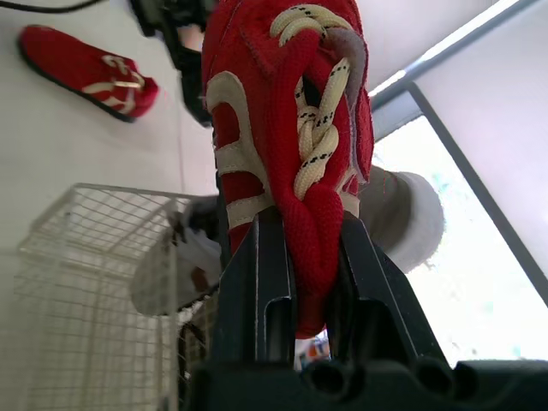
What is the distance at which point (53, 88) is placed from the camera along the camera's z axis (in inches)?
16.31

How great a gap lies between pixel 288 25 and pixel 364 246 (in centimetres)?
6.4

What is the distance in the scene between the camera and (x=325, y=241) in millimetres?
70

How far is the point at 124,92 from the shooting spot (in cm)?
43.7

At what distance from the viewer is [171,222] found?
25.1 cm

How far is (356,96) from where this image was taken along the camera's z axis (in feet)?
0.288

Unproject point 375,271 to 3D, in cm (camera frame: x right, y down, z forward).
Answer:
(2.0, 1.3, 6.5)

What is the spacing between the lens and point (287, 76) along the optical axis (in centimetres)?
8.2

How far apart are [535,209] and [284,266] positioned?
1.052 metres

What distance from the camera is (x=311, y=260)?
6.8 centimetres

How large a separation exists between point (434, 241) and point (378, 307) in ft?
0.748

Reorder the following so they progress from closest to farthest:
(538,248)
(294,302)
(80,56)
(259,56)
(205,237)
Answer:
(294,302)
(259,56)
(205,237)
(80,56)
(538,248)

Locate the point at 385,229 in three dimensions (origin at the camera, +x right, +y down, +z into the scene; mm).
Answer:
(83, 18, 243)

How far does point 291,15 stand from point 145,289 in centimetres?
24.9

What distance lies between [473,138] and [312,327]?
110.0cm

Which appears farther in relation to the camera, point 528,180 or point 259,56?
point 528,180

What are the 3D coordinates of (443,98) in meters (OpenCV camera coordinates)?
(0.539, -0.337, 1.045)

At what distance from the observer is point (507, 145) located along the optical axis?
915 millimetres

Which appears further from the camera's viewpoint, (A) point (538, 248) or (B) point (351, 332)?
(A) point (538, 248)

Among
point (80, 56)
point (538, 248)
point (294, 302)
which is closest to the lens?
point (294, 302)

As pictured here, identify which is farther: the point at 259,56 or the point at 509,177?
the point at 509,177

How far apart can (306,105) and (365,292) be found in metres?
0.049

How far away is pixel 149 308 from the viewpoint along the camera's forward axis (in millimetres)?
277
